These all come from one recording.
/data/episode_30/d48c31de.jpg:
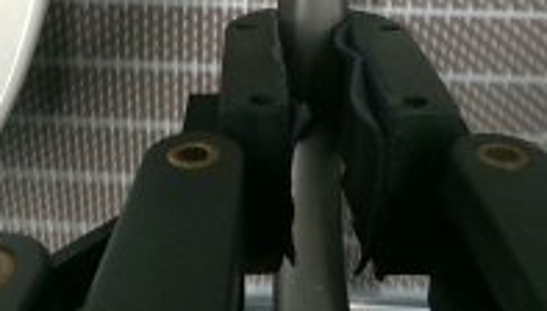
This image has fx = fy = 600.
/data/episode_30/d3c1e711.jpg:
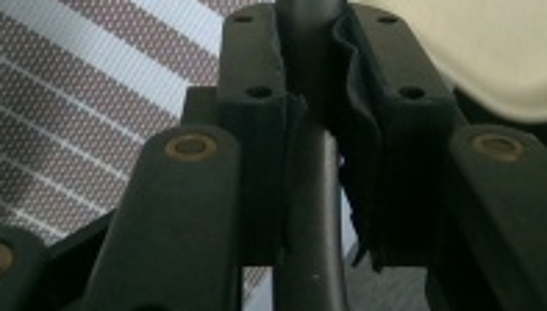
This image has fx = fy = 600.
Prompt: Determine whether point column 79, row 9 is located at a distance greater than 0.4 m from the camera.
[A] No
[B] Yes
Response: [A]

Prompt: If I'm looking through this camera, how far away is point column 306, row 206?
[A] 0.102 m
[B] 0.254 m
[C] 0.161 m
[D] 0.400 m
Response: [A]

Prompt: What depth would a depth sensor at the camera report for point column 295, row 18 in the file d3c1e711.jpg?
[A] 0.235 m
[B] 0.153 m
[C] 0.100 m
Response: [C]

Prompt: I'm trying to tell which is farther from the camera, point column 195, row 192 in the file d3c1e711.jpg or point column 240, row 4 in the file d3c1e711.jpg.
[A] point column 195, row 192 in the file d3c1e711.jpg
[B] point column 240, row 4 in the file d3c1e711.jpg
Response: [B]

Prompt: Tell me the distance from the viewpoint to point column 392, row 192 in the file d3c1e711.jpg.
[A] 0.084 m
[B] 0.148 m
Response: [A]

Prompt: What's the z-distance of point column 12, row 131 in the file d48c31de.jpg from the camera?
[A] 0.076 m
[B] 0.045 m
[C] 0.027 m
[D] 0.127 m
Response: [D]

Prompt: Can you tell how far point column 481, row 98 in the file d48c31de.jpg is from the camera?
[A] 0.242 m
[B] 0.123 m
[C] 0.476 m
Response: [B]

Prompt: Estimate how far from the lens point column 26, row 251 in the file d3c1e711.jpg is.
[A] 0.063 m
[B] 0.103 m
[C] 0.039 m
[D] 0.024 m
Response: [A]

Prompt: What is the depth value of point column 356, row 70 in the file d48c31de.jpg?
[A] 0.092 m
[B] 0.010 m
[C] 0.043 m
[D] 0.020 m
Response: [A]

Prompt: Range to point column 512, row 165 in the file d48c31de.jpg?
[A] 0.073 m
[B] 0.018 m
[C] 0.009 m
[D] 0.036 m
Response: [A]

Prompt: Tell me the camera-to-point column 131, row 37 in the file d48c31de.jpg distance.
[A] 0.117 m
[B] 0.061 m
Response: [A]

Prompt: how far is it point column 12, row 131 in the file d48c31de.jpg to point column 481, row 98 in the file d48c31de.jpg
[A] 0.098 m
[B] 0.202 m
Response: [A]

